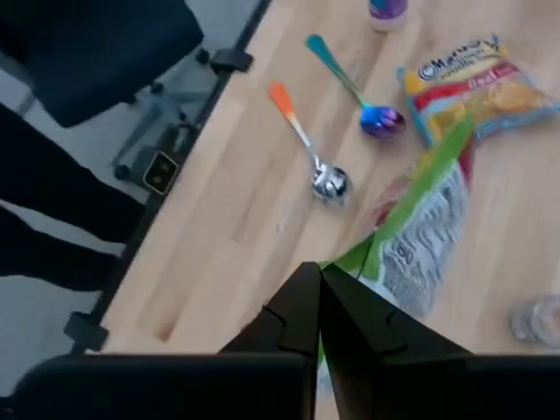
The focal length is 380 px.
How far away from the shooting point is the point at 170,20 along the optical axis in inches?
40.84

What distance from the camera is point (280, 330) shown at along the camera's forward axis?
0.065 meters

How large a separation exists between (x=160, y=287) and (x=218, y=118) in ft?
0.744

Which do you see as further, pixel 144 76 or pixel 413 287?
pixel 144 76

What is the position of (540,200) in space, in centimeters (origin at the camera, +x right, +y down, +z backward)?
(25.3, -1.0, -36.3)

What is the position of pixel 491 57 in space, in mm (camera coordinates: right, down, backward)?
(212, -152, -375)

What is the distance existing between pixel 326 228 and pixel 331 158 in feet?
0.277

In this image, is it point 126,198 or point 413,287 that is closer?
point 413,287

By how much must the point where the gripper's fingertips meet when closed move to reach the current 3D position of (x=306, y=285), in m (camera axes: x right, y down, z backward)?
(-0.004, -0.002, 0.022)

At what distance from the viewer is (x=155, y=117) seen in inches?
62.13

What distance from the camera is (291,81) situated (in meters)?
0.489

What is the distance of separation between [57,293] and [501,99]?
161.6cm

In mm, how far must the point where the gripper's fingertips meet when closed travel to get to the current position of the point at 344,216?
305

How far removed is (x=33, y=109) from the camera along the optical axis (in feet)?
5.998

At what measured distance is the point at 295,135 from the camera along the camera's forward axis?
458 millimetres

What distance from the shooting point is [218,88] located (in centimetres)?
51.6

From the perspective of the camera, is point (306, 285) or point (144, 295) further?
point (144, 295)

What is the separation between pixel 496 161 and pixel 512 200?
44mm

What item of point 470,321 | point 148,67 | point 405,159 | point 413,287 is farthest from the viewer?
point 148,67

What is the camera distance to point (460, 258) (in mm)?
363

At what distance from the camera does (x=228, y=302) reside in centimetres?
40.8

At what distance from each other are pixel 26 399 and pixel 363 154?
0.417 metres

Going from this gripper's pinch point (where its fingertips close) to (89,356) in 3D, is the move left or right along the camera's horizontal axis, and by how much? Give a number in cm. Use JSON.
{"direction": "left", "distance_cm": 2.8}

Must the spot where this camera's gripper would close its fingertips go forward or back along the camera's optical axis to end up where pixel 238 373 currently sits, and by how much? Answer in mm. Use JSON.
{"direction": "back", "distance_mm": 75}

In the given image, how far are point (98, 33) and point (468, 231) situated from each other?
1.157 m

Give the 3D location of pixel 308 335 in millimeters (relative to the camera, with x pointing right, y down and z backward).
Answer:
(5, 21, -63)

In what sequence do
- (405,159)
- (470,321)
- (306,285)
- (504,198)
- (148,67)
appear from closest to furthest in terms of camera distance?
(306,285) → (470,321) → (504,198) → (405,159) → (148,67)
